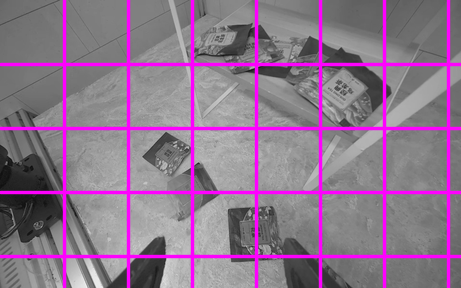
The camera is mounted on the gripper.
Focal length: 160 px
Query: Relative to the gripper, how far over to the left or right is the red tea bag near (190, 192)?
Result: left: 0.068 meters
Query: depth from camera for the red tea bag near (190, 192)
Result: 0.323 meters
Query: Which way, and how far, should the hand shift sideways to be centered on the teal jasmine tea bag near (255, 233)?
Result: right: 0.053 meters
